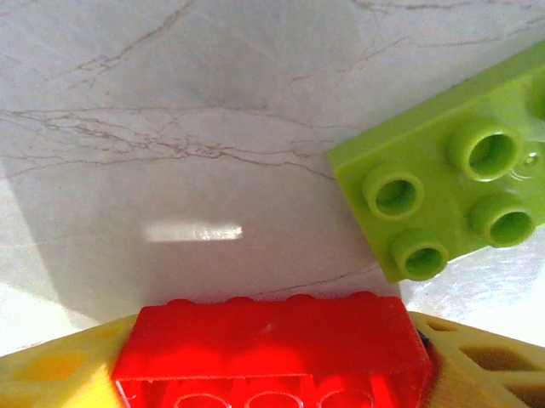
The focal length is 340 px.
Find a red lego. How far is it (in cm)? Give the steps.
Pixel: (300, 352)
Edge pixels: (123, 350), (425, 350)
Apparent size = 425 - 123 = 302 px
Actual size ≈ 6.4 cm
Depth = focal length · actual size / apparent size = 340 · 6.4 / 302 = 7.2 cm
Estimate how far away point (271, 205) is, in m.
0.075
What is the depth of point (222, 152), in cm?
6.8
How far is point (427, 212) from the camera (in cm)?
6.4
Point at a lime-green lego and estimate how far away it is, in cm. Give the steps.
Pixel: (441, 183)
Edge pixels: (434, 97), (509, 246)
Apparent size = √((509 - 434)² + (246 - 97)²) = 167 px
Actual size ≈ 3.1 cm
Depth = focal length · actual size / apparent size = 340 · 3.1 / 167 = 6.3 cm
